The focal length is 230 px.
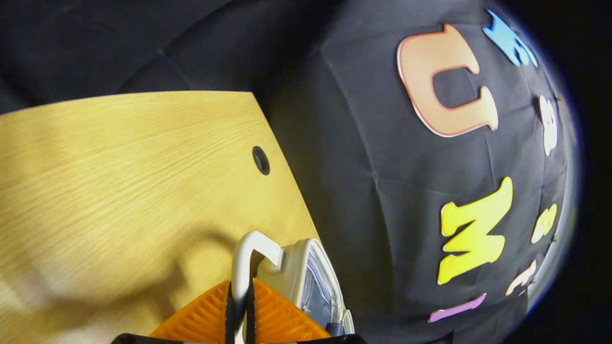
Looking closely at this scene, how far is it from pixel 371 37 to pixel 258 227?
0.46m

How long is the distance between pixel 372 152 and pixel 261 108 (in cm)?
25.4

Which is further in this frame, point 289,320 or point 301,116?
point 301,116

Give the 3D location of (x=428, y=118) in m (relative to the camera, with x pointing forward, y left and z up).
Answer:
(0.435, -0.278, 0.133)

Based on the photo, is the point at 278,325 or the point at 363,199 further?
the point at 363,199

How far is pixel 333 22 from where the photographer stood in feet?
1.21

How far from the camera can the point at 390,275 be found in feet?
1.88

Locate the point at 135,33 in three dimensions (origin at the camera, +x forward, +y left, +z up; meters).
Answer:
(0.263, 0.293, 0.321)

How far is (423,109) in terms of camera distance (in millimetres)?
431

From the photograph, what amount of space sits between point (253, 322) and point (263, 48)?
19.47 inches

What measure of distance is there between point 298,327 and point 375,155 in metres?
0.43

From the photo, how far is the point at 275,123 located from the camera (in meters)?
0.46

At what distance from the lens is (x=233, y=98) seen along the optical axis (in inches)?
12.86

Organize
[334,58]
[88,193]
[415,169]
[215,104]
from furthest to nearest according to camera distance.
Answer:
[415,169] > [334,58] > [215,104] > [88,193]

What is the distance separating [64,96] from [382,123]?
2.311 feet

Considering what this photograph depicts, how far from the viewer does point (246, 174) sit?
27.7cm

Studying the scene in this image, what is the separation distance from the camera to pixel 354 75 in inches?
16.29

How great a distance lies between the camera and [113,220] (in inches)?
3.42

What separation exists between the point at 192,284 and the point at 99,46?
498 mm

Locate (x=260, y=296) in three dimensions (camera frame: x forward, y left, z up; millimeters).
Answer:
(106, 21, -78)

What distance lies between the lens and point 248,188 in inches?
10.56

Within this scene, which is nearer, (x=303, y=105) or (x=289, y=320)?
(x=289, y=320)

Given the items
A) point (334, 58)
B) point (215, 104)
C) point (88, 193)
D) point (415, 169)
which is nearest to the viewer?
point (88, 193)
